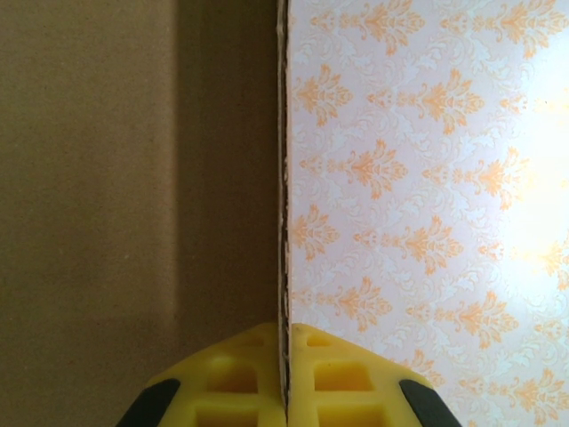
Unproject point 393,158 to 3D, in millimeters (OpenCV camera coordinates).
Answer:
(106, -52, 349)

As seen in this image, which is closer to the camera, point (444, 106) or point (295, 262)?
point (444, 106)

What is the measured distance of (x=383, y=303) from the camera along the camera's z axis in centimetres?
36.7

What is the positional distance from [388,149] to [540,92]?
0.145m

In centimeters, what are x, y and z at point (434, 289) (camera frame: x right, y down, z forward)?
(15.1, 8.2, 35.7)

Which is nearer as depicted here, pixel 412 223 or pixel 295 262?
pixel 412 223

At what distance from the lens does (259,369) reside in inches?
2.77

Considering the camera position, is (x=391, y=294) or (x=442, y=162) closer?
(x=442, y=162)

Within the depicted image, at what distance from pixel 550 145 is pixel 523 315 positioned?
169 mm

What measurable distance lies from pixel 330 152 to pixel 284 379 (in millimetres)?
312

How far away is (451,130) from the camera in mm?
337

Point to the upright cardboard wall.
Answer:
(132,178)

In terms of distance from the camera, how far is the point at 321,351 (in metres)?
0.075

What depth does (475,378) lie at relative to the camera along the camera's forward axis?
36.1 centimetres

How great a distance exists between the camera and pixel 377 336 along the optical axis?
1.222 ft

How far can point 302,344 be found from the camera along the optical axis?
0.254ft

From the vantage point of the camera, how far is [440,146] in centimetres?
34.1

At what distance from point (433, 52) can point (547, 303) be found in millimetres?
272
